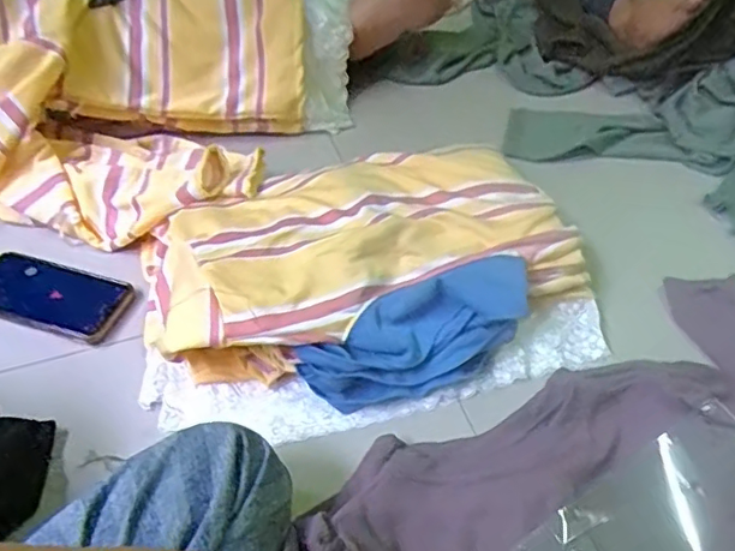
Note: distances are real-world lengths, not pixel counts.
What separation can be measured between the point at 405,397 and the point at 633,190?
1.368ft

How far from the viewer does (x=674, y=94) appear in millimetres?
934

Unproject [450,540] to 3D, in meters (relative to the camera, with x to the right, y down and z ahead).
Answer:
(0.067, 0.212, 0.512)

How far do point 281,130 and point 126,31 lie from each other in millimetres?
214

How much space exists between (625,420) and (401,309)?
22.7 centimetres

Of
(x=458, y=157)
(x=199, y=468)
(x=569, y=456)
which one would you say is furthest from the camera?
(x=458, y=157)

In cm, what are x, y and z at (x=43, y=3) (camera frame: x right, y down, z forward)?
(-34.8, -29.2, 77.3)

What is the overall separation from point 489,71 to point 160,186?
52.8 centimetres

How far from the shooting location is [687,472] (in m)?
0.55

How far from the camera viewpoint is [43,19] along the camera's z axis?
76.9 cm

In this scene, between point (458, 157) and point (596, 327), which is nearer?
point (596, 327)

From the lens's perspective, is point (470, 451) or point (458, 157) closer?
point (470, 451)

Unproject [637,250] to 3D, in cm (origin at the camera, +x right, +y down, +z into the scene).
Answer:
(30.7, -2.8, 74.8)

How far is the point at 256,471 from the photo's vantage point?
1.565 feet

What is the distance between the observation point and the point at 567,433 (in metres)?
0.58

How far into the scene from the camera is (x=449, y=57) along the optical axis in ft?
3.36

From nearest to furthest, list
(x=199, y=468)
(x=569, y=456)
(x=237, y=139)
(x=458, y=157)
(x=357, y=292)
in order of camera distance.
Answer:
(x=199, y=468)
(x=569, y=456)
(x=357, y=292)
(x=458, y=157)
(x=237, y=139)

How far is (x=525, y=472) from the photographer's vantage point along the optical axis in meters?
0.55

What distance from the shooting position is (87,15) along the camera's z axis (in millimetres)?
807

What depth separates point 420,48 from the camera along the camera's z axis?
3.294 feet

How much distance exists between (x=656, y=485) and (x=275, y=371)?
35.2 cm

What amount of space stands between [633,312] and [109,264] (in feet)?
1.87

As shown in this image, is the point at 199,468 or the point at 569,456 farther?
the point at 569,456
